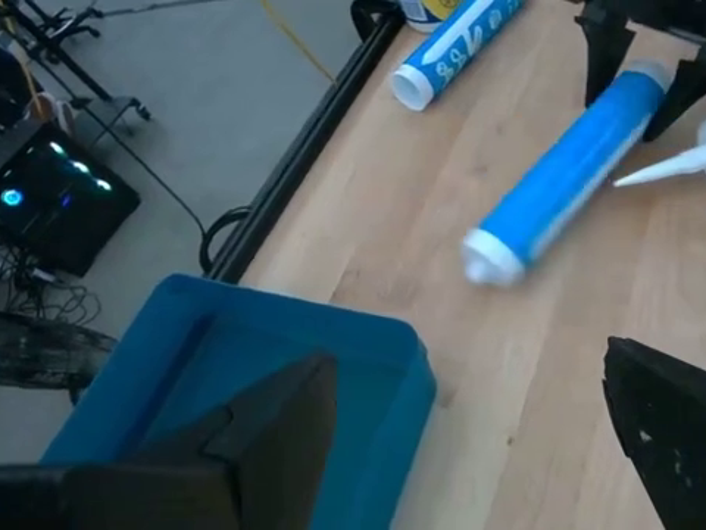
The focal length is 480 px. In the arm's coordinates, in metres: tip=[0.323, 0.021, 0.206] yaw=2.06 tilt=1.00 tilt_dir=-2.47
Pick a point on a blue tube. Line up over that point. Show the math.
Blue tube: pixel (502, 248)
Spot straight below the gripper: (545, 511)
Error right in the picture ~ 0.000 m
Error up in the picture ~ 0.153 m
Picture right, in the arm's axes = (cos(yaw), sin(yaw)) = (cos(2.06), sin(2.06)) = (-0.470, 0.883)
Picture up, in the arm's axes = (-sin(yaw), cos(yaw)) = (-0.883, -0.470)
Move = error right * picture right + error up * picture up = 0.000 * (-0.470, 0.883) + 0.153 * (-0.883, -0.470) = (-0.135, -0.072) m
New position = tip + move = (0.323, 0.021) + (-0.135, -0.072) = (0.188, -0.051) m
Length of the move = sqrt((-0.135)**2 + (-0.072)**2) = 0.153 m
Lined up to begin with (within 0.02 m)? 0.153 >= 0.02, so no
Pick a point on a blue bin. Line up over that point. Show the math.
Blue bin: pixel (215, 333)
Spot straight below the gripper: (545, 511)
Error right in the picture ~ -0.271 m
Error up in the picture ~ 0.160 m
Picture right, in the arm's axes = (cos(yaw), sin(yaw)) = (cos(2.06), sin(2.06)) = (-0.470, 0.883)
Picture up, in the arm's axes = (-sin(yaw), cos(yaw)) = (-0.883, -0.470)
Move = error right * picture right + error up * picture up = -0.271 * (-0.470, 0.883) + 0.160 * (-0.883, -0.470) = (-0.014, -0.314) m
New position = tip + move = (0.323, 0.021) + (-0.014, -0.314) = (0.309, -0.293) m
Length of the move = sqrt((-0.014)**2 + (-0.314)**2) = 0.314 m
Lined up to begin with (within 0.02 m)? 0.314 >= 0.02, so no
